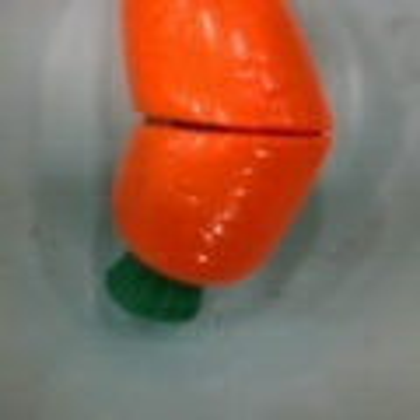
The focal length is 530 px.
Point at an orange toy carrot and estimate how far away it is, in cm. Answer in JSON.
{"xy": [232, 141], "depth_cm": 8.3}
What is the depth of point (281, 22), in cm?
8.5
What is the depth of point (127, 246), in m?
0.10
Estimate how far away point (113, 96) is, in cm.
11.6
